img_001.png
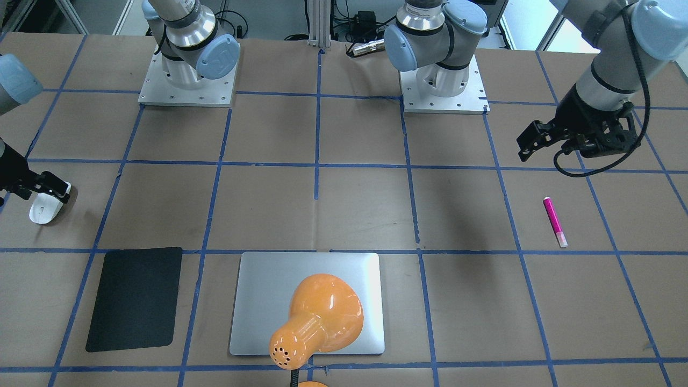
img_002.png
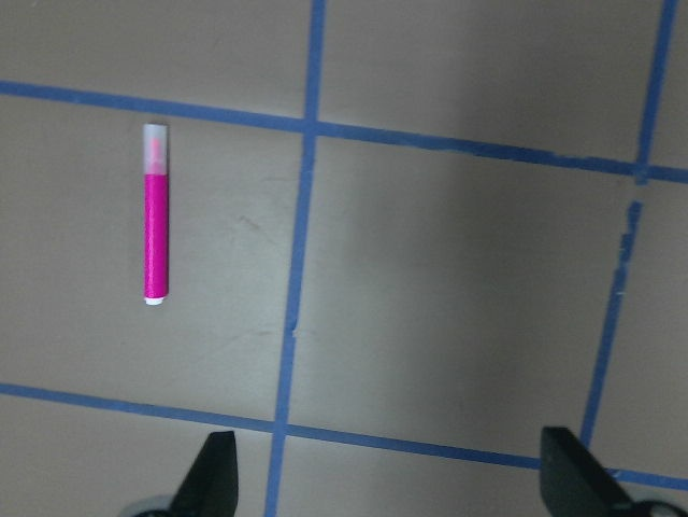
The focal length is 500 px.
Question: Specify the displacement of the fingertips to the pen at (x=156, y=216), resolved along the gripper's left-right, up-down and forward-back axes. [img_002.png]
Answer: 154 mm to the left, then 66 mm up, then 213 mm forward

